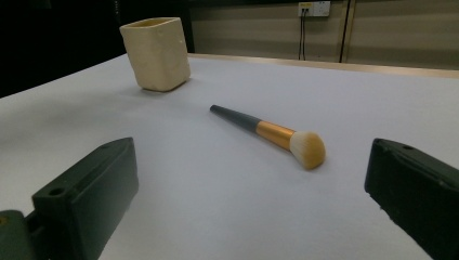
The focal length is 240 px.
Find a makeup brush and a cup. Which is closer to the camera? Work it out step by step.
Makeup brush: pixel (303, 143), depth ≈ 21.5 cm
Cup: pixel (154, 38), depth ≈ 35.5 cm
Depths: 21.5 < 35.5
Answer: makeup brush
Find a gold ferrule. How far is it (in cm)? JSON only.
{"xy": [277, 133], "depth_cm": 24.3}
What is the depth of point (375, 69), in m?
0.44
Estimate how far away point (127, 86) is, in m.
0.46
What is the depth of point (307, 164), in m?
0.22
